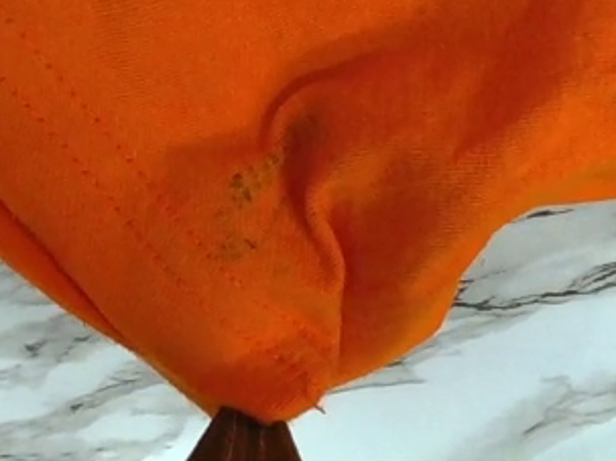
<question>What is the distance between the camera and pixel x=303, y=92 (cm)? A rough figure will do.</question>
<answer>13 centimetres</answer>
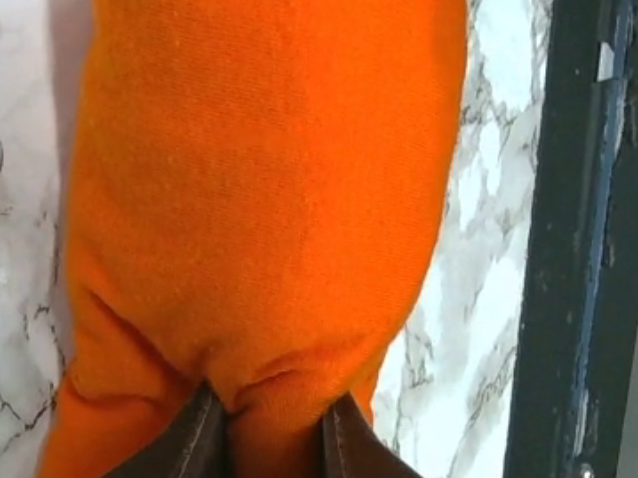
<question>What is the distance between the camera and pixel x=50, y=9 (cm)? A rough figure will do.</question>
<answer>14 centimetres</answer>
